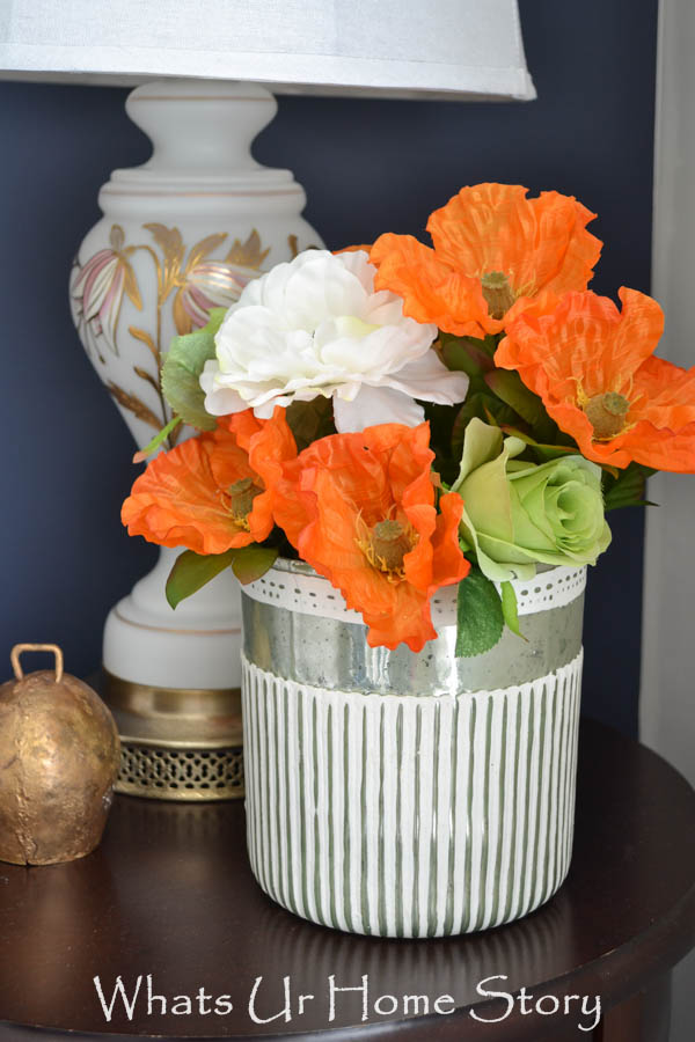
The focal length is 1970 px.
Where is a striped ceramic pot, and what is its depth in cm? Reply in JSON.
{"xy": [409, 760], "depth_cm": 87.5}
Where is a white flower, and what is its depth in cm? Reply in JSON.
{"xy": [326, 347], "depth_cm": 85.0}
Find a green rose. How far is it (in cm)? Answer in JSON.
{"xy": [527, 507], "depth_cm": 82.5}
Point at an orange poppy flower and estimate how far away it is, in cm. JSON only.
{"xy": [490, 258], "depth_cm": 88.6}
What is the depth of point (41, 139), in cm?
118.8
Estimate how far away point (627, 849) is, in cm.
98.8
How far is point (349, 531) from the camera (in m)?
0.82
